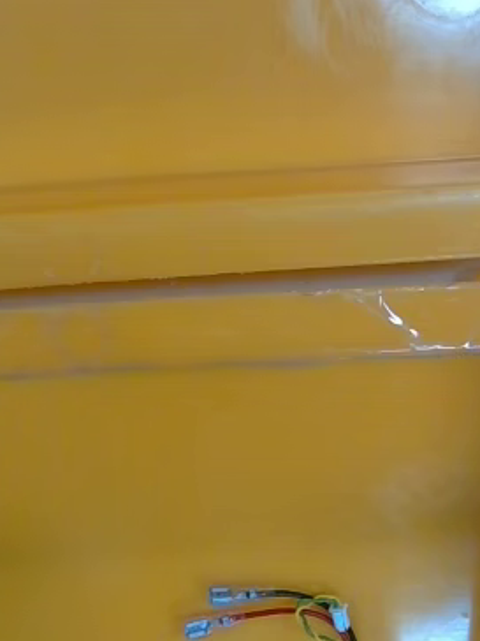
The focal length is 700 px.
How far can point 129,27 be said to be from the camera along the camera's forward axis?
0.20 m

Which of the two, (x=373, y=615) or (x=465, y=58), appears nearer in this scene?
(x=465, y=58)

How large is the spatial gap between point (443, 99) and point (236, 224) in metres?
0.10

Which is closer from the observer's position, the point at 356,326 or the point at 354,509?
the point at 356,326

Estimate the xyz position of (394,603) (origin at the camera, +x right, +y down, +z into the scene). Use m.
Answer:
(0.055, 0.100, 0.242)

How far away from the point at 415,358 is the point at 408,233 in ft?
0.27

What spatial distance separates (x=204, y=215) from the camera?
0.473 ft

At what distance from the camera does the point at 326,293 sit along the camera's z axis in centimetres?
14.9

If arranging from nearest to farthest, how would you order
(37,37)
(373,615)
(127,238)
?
(127,238)
(37,37)
(373,615)

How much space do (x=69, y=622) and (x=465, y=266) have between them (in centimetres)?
17.4

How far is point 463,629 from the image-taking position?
0.25 meters

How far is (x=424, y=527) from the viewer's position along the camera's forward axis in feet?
0.78

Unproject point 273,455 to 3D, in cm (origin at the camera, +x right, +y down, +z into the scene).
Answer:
(1.1, 4.4, 22.5)

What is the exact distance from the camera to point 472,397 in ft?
0.75

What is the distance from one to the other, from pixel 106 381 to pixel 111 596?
78 millimetres

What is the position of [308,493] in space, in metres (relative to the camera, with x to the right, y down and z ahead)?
(0.023, 0.058, 0.229)

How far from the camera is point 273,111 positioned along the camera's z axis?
204mm

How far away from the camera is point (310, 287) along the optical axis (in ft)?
0.49

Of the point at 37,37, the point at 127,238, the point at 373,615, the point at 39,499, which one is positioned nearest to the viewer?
the point at 127,238

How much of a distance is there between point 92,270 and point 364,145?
0.329 ft

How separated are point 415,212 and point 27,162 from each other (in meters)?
0.11

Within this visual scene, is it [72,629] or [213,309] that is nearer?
[213,309]

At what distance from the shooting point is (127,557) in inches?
8.90
